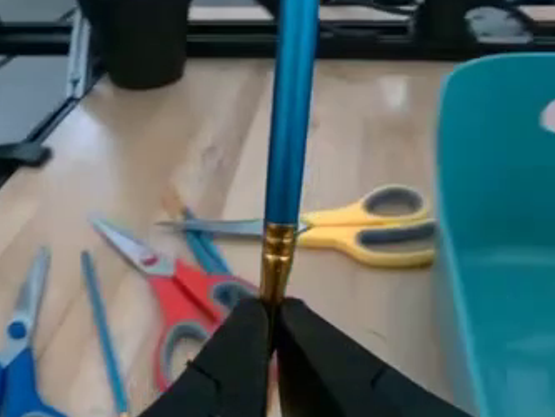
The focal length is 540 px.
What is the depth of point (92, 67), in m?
0.574
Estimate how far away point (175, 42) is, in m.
0.540
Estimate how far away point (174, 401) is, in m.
0.065
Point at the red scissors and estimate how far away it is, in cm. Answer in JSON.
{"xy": [197, 294], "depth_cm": 30.5}
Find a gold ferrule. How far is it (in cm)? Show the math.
Position in the image: (277, 242)
Edge pixels: (272, 307), (281, 226)
Apparent size = sqrt((281 - 272)^2 + (307 - 226)^2) = 81 px
Actual size ≈ 1.5 cm
Depth = focal length * actual size / apparent size = 540 * 1.5 / 81 = 10.0 cm
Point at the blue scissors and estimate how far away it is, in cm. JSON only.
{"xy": [4, 407], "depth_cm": 26.3}
